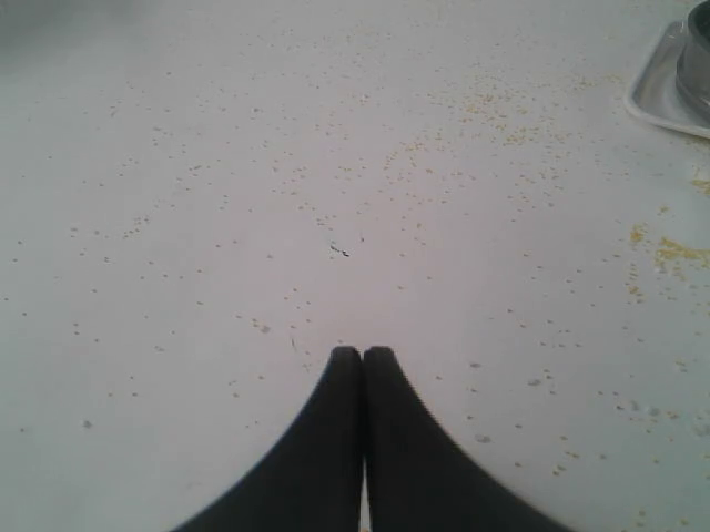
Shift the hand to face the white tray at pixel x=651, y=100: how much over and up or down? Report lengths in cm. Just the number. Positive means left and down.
[-23.0, -2.4]
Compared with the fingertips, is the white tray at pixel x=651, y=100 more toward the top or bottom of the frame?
top
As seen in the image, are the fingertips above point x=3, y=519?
yes
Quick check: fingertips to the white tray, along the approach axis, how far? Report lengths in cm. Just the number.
33.9
